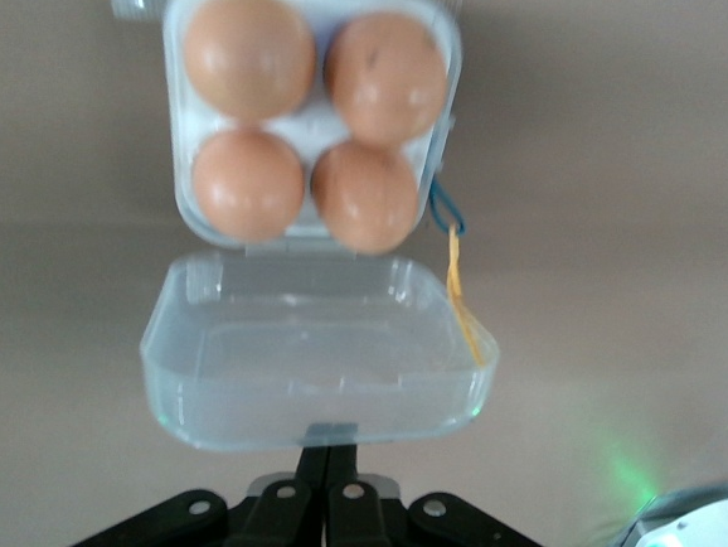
How far does the spot at <170, 10> lie from the point of view of this shot in cm?
=> 17.5 centimetres
From the camera, how far is the spot at <430, 361> in cm?
=> 23.2 centimetres
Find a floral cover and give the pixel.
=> not in frame
box visible? Reply YES or NO.
=> YES
